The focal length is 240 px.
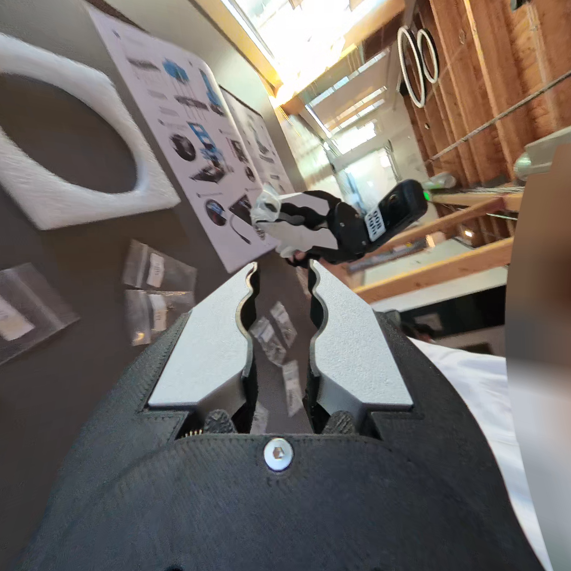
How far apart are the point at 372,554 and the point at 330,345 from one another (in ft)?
0.155

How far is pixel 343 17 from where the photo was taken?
14.921 ft

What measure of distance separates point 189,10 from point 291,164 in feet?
1.161

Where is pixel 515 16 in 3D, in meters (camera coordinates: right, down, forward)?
(2.900, -3.382, 3.029)

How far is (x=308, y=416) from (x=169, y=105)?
0.430 meters

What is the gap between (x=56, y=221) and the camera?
146mm

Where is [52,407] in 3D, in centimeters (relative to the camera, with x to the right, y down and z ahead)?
(-12.1, 6.4, 12.6)

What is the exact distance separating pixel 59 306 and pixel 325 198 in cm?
27.2

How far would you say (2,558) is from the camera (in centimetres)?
10.0

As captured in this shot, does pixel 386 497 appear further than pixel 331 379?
No

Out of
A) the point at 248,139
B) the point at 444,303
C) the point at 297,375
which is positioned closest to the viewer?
the point at 297,375

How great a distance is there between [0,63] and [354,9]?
671.2 centimetres

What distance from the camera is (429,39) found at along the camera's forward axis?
114.46 inches

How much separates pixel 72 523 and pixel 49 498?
117 mm

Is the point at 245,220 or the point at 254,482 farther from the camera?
the point at 245,220

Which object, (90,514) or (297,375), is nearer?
(90,514)

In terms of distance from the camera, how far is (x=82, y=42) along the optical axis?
21.6cm

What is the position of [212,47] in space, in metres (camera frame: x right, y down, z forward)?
(-0.141, -0.468, 0.476)

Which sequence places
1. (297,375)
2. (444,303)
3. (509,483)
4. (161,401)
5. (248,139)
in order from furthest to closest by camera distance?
(444,303)
(248,139)
(297,375)
(509,483)
(161,401)

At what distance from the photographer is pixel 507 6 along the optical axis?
3.090 m

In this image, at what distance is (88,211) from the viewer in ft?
0.531

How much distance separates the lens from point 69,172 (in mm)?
171

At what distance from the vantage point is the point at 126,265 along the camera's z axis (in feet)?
0.603
